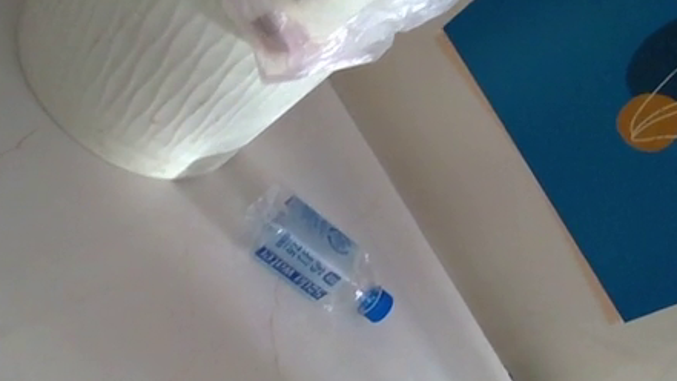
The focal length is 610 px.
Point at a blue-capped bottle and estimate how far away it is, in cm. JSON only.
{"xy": [293, 240], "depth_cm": 52.2}
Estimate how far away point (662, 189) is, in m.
0.642
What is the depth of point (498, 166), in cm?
74.7
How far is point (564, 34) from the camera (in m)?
0.663
